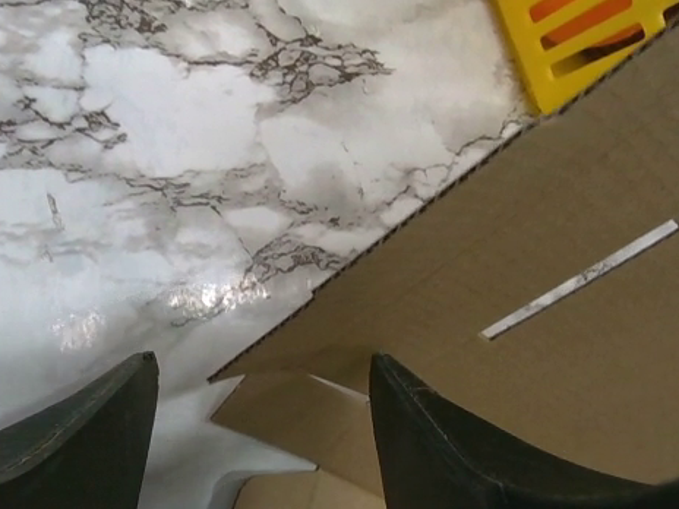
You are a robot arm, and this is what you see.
quick one: gripper goes right, does it move toward the yellow basket located at column 556, row 69?
A. No B. Yes
B
Are the fingertips left or right of the box located at column 567, row 293 from this viewpoint?
A. right B. left
B
Is the box located at column 567, row 293 a place that the yellow basket located at column 556, row 69 reaches by moving closer to the camera or farther from the camera?
A. farther B. closer
B
In the displayed image, does the box located at column 567, row 293 lie down or up relative to the yellow basket located at column 556, row 69?
A. up B. down
B
